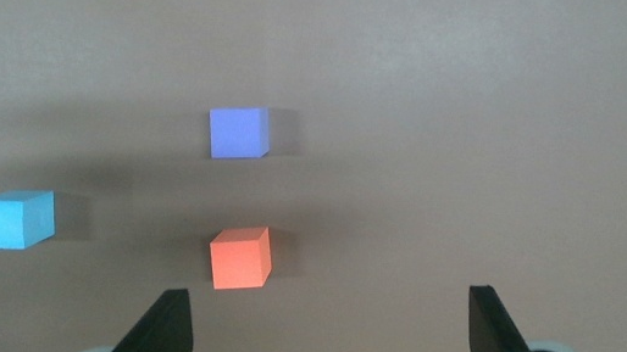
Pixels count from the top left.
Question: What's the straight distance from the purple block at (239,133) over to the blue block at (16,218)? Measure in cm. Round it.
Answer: Around 30 cm, point to point.

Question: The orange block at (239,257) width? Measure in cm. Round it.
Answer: I'd estimate 8 cm.

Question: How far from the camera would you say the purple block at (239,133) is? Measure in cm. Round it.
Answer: Around 57 cm.

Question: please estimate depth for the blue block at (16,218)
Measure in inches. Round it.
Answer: It's about 23 in away.

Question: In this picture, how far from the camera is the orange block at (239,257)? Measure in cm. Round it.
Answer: I'd estimate 59 cm.

